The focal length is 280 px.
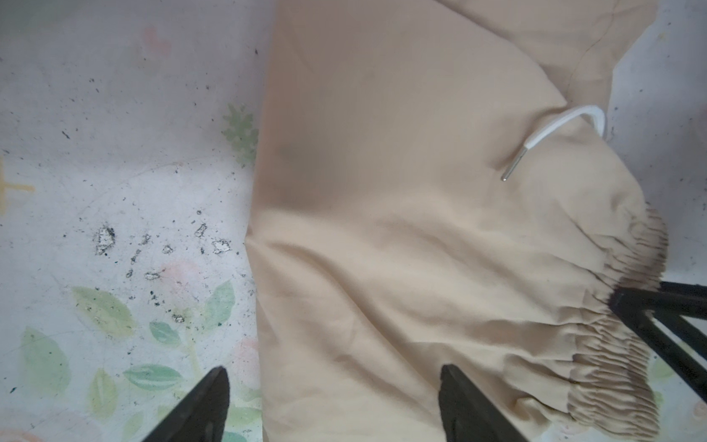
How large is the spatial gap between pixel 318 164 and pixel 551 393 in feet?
0.666

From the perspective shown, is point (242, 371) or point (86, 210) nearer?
point (86, 210)

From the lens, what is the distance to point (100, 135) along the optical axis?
0.519ft

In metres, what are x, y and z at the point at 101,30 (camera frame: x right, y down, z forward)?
(-0.141, -0.100, 0.150)

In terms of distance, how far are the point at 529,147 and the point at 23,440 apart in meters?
0.369

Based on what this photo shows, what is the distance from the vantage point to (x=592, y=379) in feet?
0.609

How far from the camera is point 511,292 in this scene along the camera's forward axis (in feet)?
0.601

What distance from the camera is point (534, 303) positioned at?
0.614 ft

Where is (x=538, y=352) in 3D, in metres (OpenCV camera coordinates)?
(0.118, 0.079, 0.189)

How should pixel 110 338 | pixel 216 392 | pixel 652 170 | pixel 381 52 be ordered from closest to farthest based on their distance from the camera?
pixel 216 392 → pixel 381 52 → pixel 110 338 → pixel 652 170

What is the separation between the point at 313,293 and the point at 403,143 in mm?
94

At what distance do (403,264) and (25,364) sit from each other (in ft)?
0.824

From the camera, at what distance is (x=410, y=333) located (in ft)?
0.594

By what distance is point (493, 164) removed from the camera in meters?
0.167

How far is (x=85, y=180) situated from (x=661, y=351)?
0.343 m

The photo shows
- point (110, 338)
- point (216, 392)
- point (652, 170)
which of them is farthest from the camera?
point (652, 170)

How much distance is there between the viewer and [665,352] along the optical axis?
0.166m

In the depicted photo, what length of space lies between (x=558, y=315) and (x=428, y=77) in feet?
0.533

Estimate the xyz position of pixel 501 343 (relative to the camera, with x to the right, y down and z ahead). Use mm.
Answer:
(95, 74, 189)

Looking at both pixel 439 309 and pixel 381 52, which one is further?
pixel 439 309

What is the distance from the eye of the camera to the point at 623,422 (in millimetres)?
179

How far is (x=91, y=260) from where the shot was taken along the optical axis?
0.169 meters
